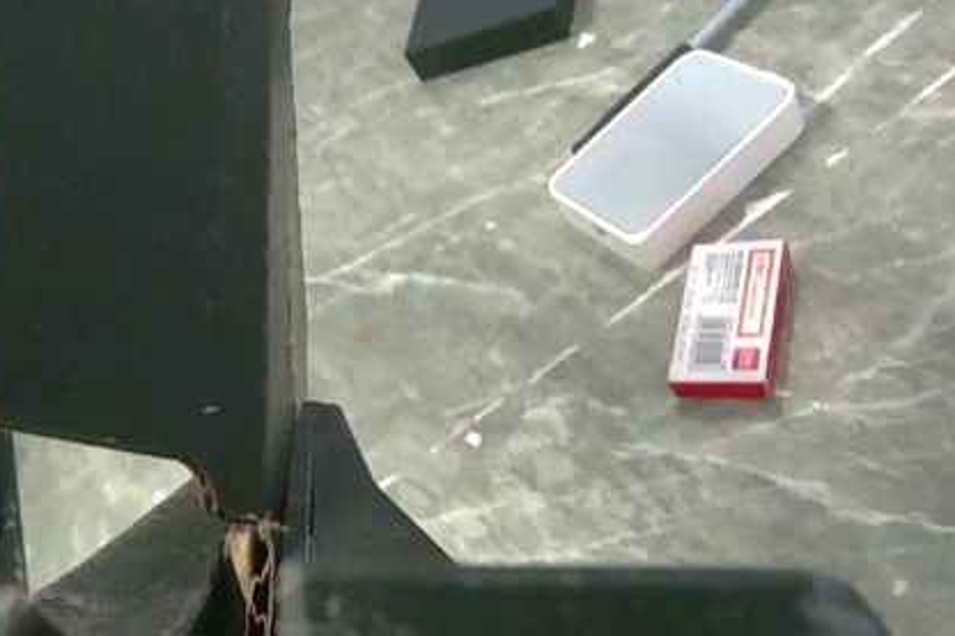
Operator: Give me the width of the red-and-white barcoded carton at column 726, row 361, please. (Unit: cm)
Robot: 4.0 centimetres
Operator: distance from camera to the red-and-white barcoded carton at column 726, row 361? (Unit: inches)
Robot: 15.3 inches
